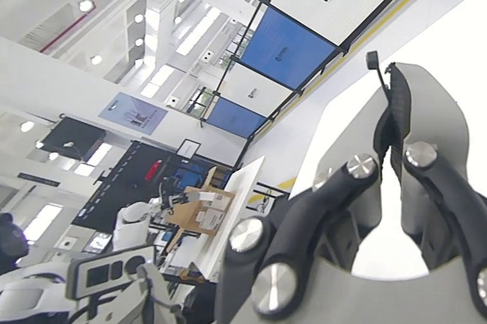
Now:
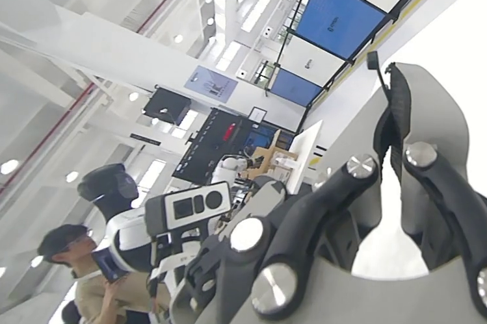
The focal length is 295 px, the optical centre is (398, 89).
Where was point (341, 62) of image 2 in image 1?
[288, 92]
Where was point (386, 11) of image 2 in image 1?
[336, 44]
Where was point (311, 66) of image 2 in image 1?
[256, 95]
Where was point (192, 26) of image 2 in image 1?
[115, 46]
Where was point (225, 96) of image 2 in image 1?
[150, 127]
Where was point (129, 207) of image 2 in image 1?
[12, 267]
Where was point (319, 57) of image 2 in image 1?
[265, 86]
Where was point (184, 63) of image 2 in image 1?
[101, 88]
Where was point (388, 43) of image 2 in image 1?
[337, 75]
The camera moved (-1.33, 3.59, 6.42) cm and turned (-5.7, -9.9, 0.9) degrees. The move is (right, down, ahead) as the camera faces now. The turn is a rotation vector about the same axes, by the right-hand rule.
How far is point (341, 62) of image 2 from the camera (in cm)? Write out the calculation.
Match in image 1: (288, 92)
Lens distortion: small
Corrected for the turn = (288, 92) rotated by (5.7, 9.9, -0.9) degrees = (343, 64)
Disparity in x = 343 - 341 = 2 px, too small to triangulate
Depth ≈ 433.7 cm
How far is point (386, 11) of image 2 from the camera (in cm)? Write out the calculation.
Match in image 1: (336, 44)
Lens distortion: small
Corrected for the turn = (336, 44) rotated by (5.7, 9.9, -0.9) degrees = (386, 15)
Disparity in y = 15 - 11 = 4 px, too small to triangulate
Depth ≈ 343.1 cm
